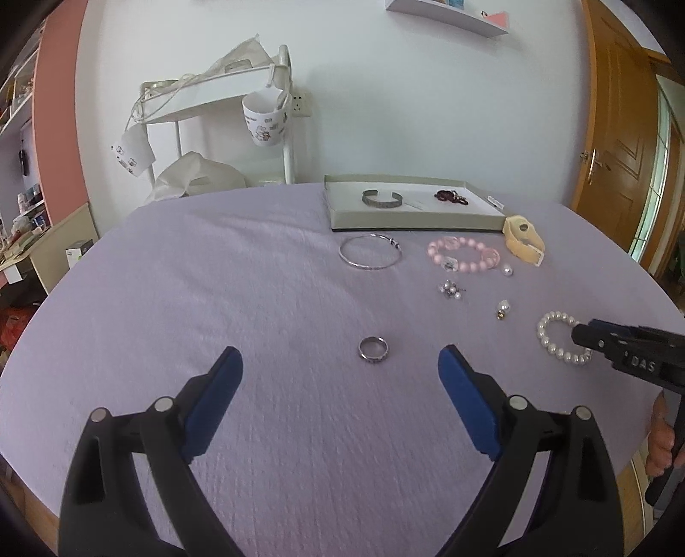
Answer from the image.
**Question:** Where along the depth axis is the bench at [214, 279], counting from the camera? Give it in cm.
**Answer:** 24.3 cm

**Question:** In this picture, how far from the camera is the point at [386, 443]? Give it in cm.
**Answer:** 12.5 cm

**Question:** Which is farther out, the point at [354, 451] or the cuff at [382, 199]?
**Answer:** the cuff at [382, 199]

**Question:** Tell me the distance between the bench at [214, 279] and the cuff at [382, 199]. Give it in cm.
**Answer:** 29.5 cm

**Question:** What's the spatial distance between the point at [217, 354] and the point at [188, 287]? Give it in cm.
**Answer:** 9.8 cm

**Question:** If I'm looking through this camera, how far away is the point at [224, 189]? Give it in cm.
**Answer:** 56.0 cm

